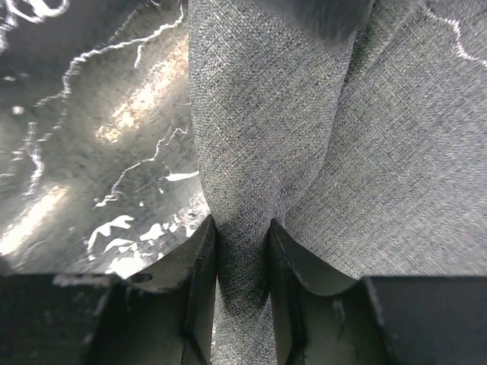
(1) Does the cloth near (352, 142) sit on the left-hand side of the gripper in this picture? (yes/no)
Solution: No.
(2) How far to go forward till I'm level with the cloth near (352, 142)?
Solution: Something like 0.020m.
